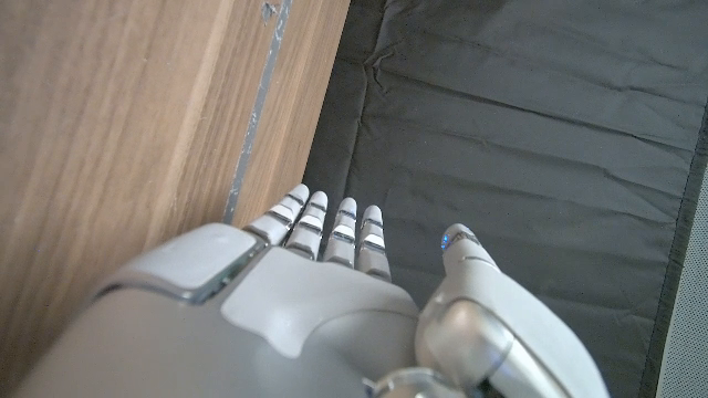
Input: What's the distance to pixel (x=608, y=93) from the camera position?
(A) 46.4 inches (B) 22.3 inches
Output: B
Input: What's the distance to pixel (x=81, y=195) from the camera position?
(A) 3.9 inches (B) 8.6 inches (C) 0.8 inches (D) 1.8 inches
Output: A
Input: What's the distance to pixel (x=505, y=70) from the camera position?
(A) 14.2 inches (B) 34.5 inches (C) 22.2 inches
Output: C
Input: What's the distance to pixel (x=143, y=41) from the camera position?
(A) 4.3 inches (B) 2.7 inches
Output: A
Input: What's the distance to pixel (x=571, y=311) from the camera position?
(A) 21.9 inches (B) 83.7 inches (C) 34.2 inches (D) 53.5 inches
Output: A
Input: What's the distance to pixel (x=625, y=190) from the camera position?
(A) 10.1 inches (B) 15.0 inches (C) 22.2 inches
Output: C
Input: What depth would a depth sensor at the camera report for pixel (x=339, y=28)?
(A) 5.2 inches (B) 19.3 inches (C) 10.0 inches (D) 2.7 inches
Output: B
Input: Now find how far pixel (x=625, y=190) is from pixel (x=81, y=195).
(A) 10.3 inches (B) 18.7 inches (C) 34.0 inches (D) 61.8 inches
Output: C
